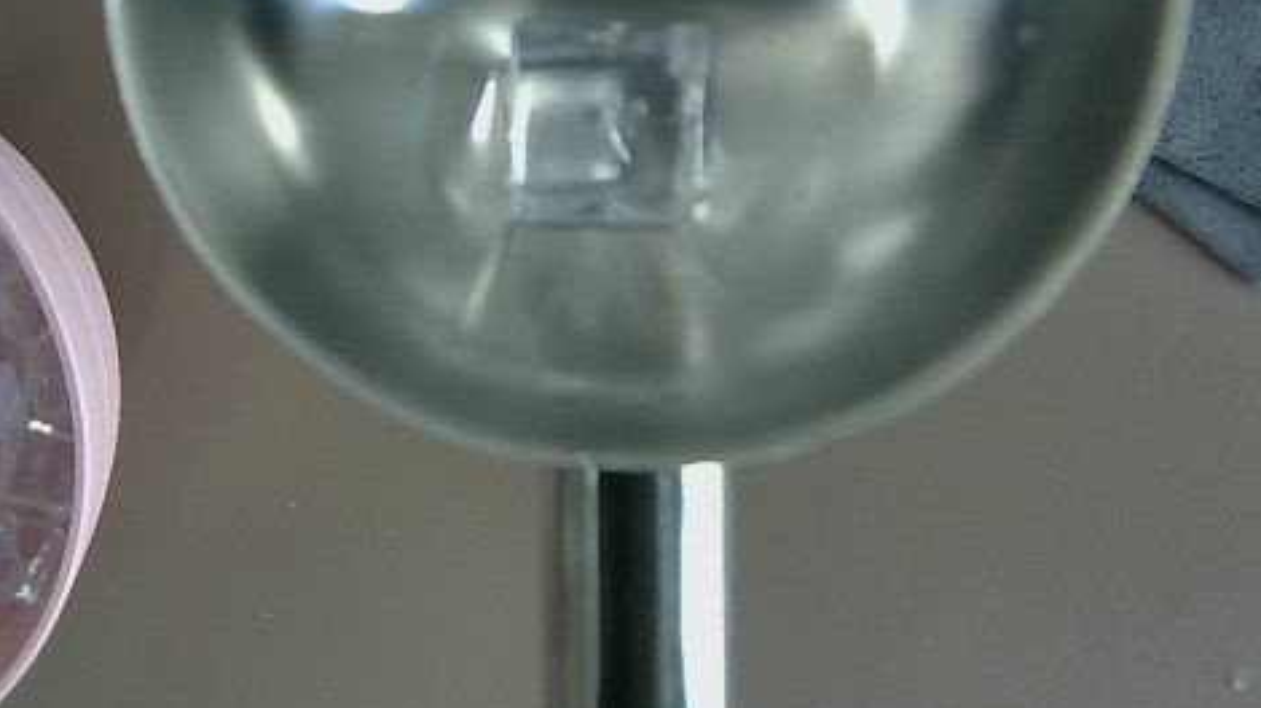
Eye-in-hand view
Q1. Estimate the distance from the camera to the ice near [607, 97]. Measure in cm.
A1. 12.9 centimeters.

Q2. how wide the ice near [607, 97] is? Measure in cm.
A2. 2.0 centimeters.

